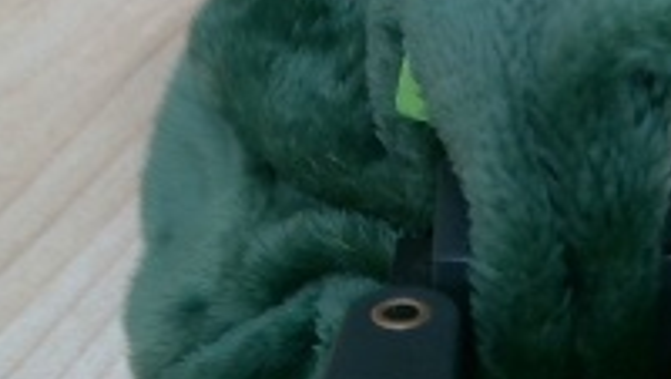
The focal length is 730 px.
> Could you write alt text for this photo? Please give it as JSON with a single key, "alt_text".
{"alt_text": "Close-up of folded dark green plush material on a pale wood-grain surface, with a black part that has a metal-rimmed hole in front of it."}
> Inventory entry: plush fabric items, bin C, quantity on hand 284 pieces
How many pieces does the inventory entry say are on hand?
The entry lists 284 pieces on hand.
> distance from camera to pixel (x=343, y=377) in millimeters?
66 mm.
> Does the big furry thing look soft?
Yes, soft and fuzzy.
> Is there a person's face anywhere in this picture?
No, there is no face in the picture.
